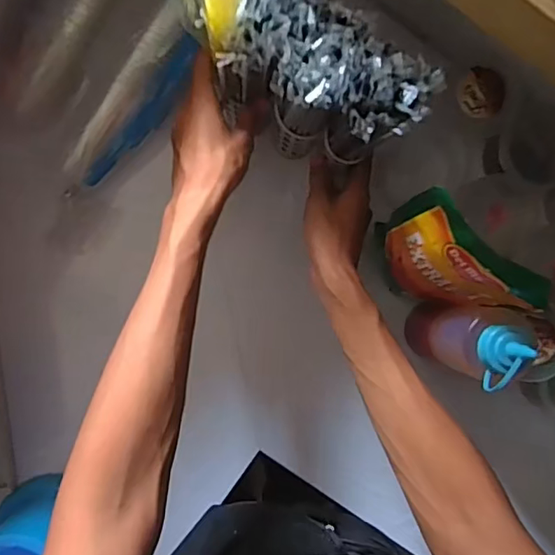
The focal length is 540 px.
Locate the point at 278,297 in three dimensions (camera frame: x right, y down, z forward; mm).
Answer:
(1, 25, 663)

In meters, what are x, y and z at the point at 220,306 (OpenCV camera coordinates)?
(-0.069, 0.037, 0.650)

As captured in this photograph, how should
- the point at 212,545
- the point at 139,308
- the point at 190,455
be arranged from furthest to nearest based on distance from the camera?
the point at 190,455 > the point at 212,545 > the point at 139,308

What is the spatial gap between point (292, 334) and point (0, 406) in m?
0.355

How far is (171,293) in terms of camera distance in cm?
40.4

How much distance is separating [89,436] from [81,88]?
15.15 inches

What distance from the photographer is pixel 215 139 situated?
45.7 centimetres

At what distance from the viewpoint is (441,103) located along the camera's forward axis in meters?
0.640

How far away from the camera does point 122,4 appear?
0.572 m

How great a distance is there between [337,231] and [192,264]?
6.41 inches

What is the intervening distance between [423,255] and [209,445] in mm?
343

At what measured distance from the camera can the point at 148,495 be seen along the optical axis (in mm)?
347

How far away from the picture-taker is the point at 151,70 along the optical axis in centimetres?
55.7

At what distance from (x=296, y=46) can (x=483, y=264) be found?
0.220m

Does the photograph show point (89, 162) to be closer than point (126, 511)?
No

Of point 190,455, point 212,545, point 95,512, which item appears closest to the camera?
point 95,512

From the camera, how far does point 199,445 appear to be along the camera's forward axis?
25.17 inches

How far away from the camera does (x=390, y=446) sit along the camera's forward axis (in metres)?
0.472

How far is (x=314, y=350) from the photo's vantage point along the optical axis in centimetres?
65.2

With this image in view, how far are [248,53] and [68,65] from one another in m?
0.260

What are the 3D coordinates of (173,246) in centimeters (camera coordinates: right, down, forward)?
(-8.1, -2.4, 41.8)

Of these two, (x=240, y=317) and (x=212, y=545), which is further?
(x=240, y=317)

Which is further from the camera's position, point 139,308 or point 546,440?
point 546,440
